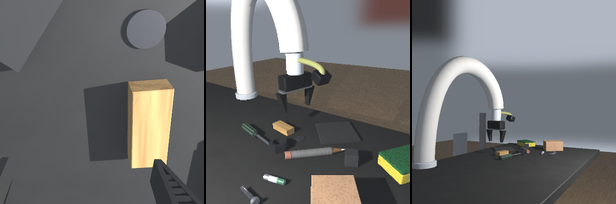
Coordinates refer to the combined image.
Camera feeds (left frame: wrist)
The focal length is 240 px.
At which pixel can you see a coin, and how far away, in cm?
[145,28], 15.1 cm

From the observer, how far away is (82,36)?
15.2 centimetres

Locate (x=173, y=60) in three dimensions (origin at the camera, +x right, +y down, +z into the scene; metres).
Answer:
(0.047, -0.027, 0.165)

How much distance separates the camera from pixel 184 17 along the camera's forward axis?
5.98 inches

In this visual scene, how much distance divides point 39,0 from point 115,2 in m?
0.044

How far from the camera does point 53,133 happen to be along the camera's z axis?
187mm

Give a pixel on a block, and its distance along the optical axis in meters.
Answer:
[149, 121], 0.166 meters

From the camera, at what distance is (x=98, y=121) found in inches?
7.23

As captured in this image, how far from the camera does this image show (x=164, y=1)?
14.6 centimetres

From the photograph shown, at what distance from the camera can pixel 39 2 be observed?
134 millimetres

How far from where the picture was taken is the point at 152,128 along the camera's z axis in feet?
0.554

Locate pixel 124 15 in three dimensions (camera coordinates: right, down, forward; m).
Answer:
(0.013, -0.053, 0.148)

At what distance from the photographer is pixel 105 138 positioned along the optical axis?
0.192 m
